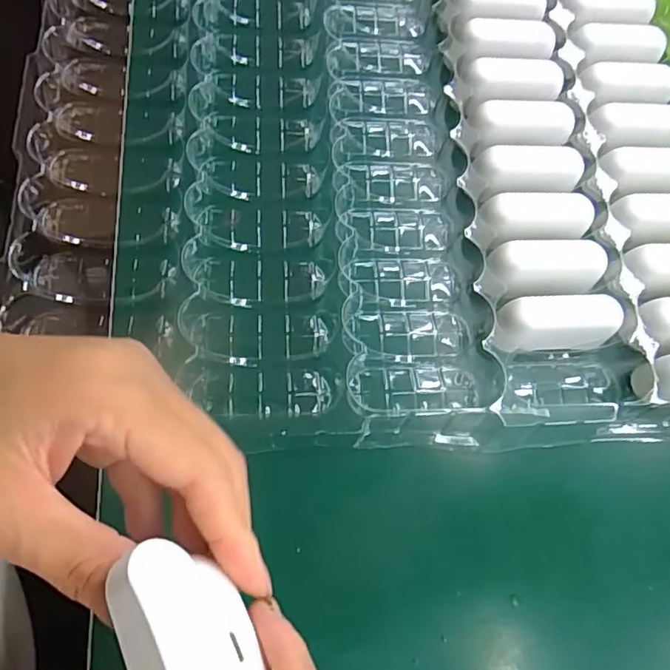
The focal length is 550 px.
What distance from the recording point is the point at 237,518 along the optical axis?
0.170 meters

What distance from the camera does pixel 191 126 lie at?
29.2 centimetres

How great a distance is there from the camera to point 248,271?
0.932 feet

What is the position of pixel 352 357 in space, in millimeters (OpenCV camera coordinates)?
(9, 11, 275)

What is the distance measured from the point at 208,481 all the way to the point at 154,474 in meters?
0.016

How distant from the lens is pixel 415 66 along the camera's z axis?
34.1 centimetres

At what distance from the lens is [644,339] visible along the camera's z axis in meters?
0.271

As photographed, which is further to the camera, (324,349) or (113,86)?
(113,86)

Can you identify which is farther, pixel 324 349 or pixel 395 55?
pixel 395 55

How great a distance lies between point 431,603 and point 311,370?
0.120 m

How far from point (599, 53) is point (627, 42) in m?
0.022

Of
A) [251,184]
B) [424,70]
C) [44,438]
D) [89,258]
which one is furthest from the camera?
[424,70]

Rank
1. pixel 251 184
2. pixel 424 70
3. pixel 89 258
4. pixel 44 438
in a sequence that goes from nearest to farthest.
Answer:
pixel 44 438, pixel 89 258, pixel 251 184, pixel 424 70

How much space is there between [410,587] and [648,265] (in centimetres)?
48.5

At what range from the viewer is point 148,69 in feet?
1.020

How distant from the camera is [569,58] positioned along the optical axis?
1.090 feet

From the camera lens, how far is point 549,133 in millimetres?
311

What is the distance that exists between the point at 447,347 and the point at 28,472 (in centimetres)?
19.8

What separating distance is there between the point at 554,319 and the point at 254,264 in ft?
0.501

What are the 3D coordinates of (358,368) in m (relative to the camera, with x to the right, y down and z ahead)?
(0.012, 0.017, 0.273)

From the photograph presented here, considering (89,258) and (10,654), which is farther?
(10,654)

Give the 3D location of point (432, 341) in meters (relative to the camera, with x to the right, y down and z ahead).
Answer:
(0.051, 0.003, 0.283)

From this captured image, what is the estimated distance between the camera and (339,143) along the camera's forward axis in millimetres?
316
